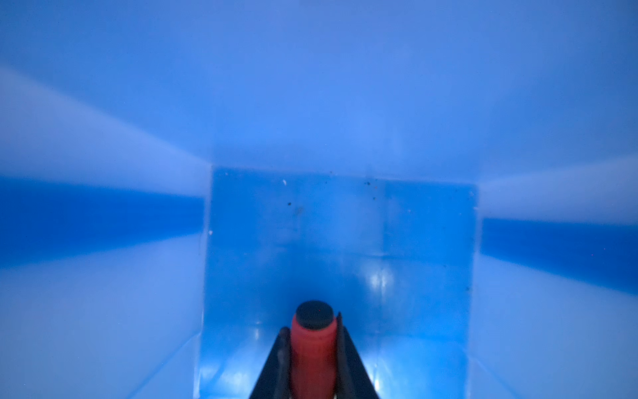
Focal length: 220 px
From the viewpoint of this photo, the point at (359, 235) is 104 millimeters away.
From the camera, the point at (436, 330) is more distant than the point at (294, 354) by 23 millimeters.
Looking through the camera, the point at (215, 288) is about 107 millimeters away.
